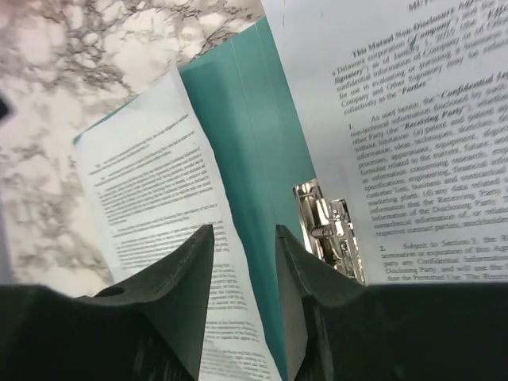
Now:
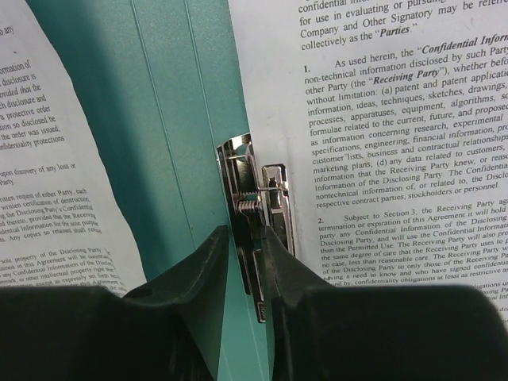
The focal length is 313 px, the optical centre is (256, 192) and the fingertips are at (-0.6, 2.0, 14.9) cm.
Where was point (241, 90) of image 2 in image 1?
[306, 147]
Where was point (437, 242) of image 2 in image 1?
out of view
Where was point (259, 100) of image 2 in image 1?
[320, 152]
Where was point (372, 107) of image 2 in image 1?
[408, 147]
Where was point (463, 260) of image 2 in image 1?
out of view
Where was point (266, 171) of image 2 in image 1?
[330, 205]
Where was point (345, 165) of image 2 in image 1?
[395, 197]
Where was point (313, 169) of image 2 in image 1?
[368, 202]
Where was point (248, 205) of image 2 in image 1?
[319, 232]
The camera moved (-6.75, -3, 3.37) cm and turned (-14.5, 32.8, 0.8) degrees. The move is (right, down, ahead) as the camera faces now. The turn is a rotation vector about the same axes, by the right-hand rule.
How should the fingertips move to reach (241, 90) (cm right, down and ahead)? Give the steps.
In image 1: (306, 147)
Lens distortion: small
Without the rotation = (306, 147) rotated by (14.5, -32.8, -0.8) degrees = (112, 52)
Shift in x = 112 - 241 = -129 px
Pixels from centre = 112 - 256 = -144 px
Depth = (focal length * move right - pixels from centre * move ahead) / shift = (313 * (-6.75) - (-144) * 3.37) / (-129) = (-2112.75 - (-485.28)) / (-129) = -1627.47 / (-129) = 12.6 cm
Right of the camera = (x - centre x) * depth / focal length = (241 - 256) * 12.6 / 313 = -0.6 cm
Down from the camera = (y - centre y) * depth / focal length = (90 - 192) * 12.6 / 313 = -4.1 cm
Offset = (right, down, depth) - fingertips = (-0.6, -4.1, 12.6) - (-0.6, 2.0, 14.9) = (0.0, -6.1, -2.3) cm
Between the fingers? no
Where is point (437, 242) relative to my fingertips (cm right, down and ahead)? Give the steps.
In image 1: out of view, so can't triangulate
Depth: about 15.4 cm
Right of the camera: about 9.1 cm
Down from the camera: about 2.5 cm
Offset = (right, down, depth) - fingertips = (9.1, 2.5, 15.4) - (-0.6, 2.0, 14.9) = (9.7, 0.5, 0.5) cm
Between the fingers? no
